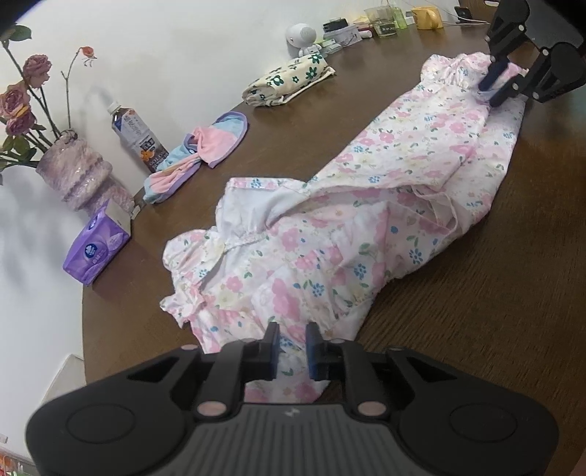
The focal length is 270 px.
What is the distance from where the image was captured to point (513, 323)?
0.114 meters

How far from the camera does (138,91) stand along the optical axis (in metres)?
0.454

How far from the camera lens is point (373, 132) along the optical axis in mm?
260

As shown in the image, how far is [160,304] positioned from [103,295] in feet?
0.636

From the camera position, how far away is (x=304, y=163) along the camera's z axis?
0.960 ft

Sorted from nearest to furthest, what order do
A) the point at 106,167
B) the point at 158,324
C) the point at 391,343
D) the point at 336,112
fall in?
the point at 391,343 → the point at 158,324 → the point at 336,112 → the point at 106,167

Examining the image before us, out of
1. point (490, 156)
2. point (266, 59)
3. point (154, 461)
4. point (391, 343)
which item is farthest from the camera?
point (266, 59)

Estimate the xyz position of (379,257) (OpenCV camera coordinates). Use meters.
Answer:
(0.051, -0.004, 0.155)

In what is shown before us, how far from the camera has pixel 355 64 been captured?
46.8 centimetres

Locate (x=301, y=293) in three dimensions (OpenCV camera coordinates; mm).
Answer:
(5, 16, 154)

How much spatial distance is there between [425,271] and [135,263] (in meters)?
0.368

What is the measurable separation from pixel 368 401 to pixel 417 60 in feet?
1.890

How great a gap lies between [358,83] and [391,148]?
259 mm

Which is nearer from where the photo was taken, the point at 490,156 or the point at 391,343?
the point at 391,343

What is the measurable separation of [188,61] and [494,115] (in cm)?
63.8

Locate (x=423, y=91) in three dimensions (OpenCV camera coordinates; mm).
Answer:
(171, -229, 275)

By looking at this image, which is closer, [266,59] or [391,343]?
[391,343]

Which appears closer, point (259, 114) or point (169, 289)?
point (169, 289)

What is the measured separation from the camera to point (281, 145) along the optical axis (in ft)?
1.139

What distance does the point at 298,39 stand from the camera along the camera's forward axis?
562 millimetres

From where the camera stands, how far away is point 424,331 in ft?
0.460

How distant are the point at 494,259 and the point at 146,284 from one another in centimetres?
35.2

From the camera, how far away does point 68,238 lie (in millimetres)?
496
